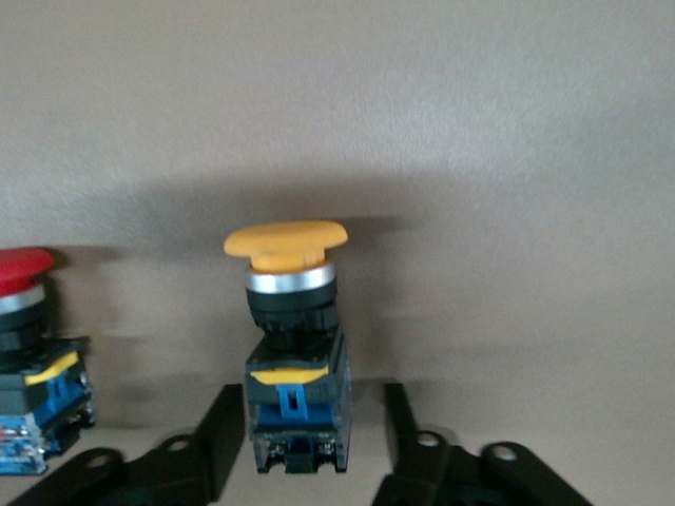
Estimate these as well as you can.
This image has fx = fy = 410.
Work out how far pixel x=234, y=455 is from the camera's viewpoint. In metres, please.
approximately 0.145 metres
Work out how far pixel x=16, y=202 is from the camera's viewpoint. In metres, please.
approximately 0.153 metres
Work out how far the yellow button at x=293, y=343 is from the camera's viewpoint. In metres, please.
approximately 0.129 metres
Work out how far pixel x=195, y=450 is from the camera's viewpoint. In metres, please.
approximately 0.113 metres
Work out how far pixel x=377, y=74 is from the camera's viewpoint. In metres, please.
approximately 0.136 metres
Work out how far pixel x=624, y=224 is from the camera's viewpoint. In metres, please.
approximately 0.140 metres
